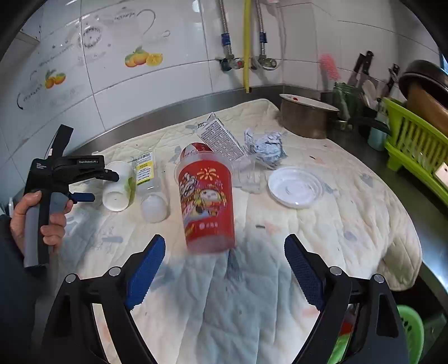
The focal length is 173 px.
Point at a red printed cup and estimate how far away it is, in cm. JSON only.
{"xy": [208, 201], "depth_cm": 19.2}
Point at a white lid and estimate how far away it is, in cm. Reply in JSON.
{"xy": [295, 188], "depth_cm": 27.3}
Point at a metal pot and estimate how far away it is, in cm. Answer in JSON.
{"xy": [307, 119], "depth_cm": 39.1}
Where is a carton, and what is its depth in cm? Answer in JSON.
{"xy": [221, 137], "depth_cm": 27.5}
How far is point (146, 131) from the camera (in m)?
0.397
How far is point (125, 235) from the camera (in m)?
0.241
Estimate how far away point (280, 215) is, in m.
0.242
